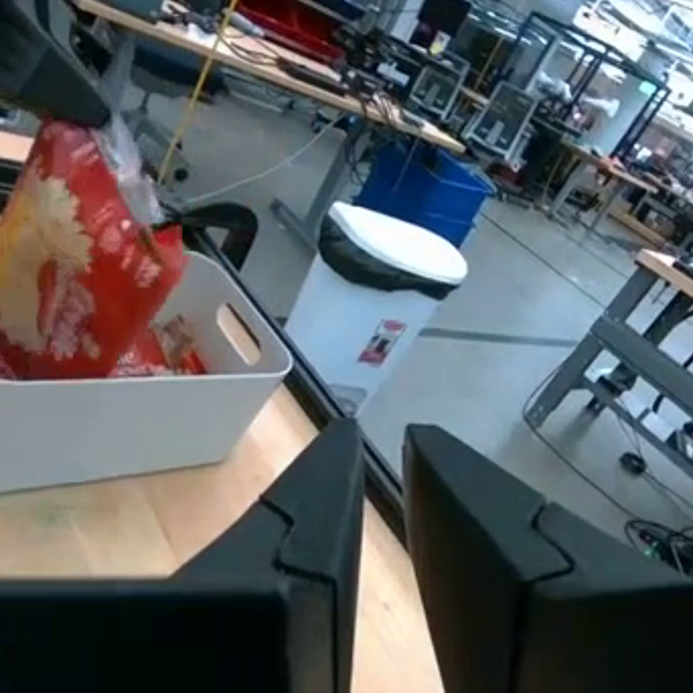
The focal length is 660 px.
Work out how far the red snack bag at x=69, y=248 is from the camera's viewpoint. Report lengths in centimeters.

31.0 centimetres.

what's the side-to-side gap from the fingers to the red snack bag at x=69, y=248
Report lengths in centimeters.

Left 12.8 centimetres.

